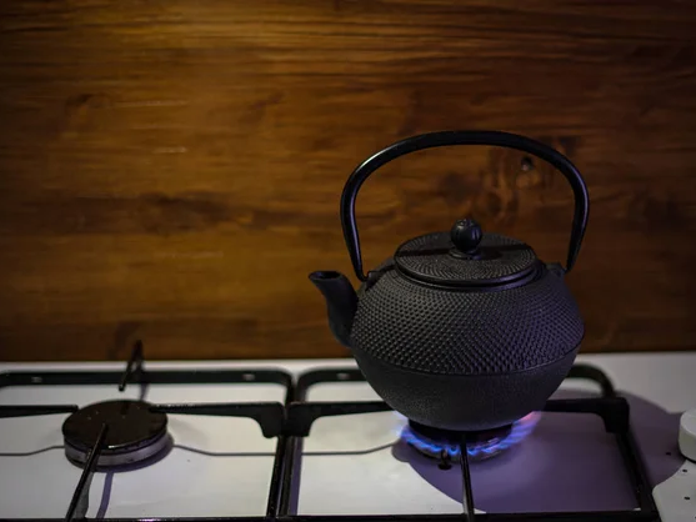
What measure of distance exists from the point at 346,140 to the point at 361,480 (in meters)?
0.39

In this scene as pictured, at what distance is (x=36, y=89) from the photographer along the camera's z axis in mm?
1033

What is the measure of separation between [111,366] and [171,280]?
0.13 meters

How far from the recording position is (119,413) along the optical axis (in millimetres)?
966

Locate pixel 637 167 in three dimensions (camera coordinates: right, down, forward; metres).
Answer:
(0.34, -0.11, 1.08)

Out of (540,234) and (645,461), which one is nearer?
(645,461)

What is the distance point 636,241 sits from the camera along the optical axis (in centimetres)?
111

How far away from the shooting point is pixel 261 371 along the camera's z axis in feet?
3.53

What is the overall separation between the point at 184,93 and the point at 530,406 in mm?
521

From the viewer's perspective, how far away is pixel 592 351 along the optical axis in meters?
1.16

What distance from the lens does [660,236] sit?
1.11 meters

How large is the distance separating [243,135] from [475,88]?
27cm

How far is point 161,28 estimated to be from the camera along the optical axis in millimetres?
1009

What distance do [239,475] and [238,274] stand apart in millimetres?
290

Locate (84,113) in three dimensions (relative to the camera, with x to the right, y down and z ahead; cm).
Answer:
(-30, -17, 104)

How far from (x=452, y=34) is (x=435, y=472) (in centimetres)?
48

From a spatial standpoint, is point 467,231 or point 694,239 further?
point 694,239

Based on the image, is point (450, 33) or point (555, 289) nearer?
point (555, 289)

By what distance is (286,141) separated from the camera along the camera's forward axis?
1.06 metres

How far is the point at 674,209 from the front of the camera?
1.10 metres

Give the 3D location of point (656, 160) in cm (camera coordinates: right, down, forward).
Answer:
(37, -12, 107)
